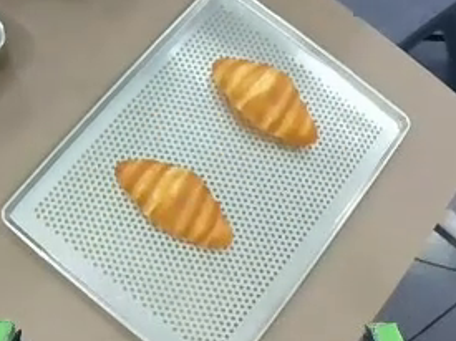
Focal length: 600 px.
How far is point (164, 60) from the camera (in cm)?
71.5
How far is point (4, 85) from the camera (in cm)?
69.2
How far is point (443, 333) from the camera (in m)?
1.518
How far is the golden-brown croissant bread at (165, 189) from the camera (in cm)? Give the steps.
True size ≈ 13.6 cm
Edge pixels: (134, 158), (223, 247)
Size in pixels = √((223 − 134)² + (247 − 158)²) = 126 px
Depth = focal length × true size ÷ size in pixels = 600 × 13.6 ÷ 126 = 64.8 cm
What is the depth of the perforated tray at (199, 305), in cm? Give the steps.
True size ≈ 30.6 cm
Edge pixels: (106, 94), (315, 260)
Size in pixels = √((315 − 106)² + (260 − 94)²) = 267 px
Depth = focal length × true size ÷ size in pixels = 600 × 30.6 ÷ 267 = 68.8 cm
